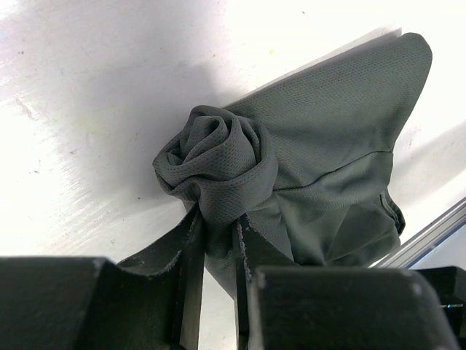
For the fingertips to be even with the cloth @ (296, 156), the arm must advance 3 centimetres.
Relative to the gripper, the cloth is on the right.
